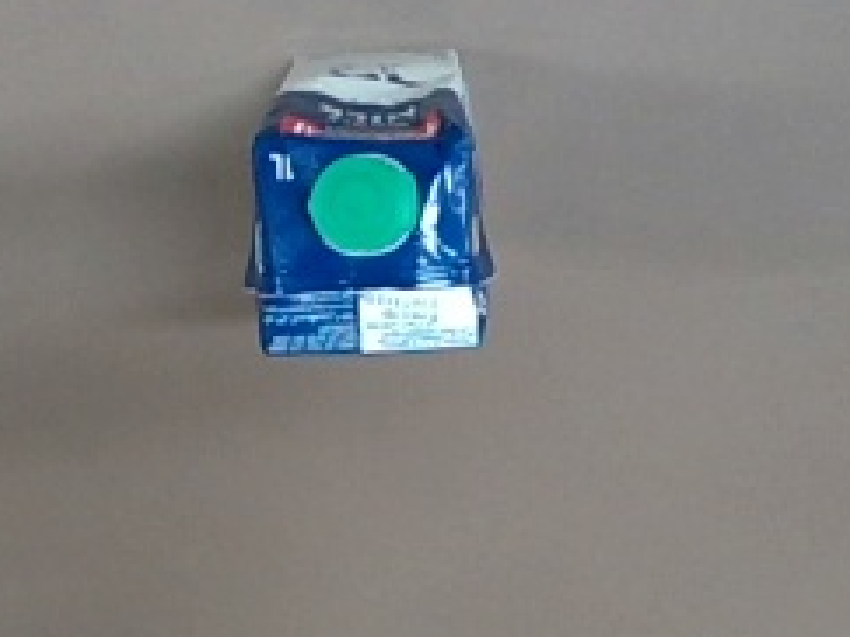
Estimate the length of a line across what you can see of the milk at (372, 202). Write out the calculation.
Real span ≈ 7.0 cm
Opposite edges: (258, 206), (478, 200)
Span in pixels = sqrt((478 - 258)^2 + (206 - 200)^2) = 220 px
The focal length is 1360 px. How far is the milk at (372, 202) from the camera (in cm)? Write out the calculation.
Depth = focal length * real span / span in pixels = 1360 * 7.0 / 220 = 43.3 cm
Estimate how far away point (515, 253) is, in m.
0.636
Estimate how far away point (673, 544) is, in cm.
66.2
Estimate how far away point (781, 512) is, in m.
0.659
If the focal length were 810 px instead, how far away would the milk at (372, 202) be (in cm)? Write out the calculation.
Depth = focal length * real span / span in pixels = 810 * 7.0 / 220 = 25.8 cm
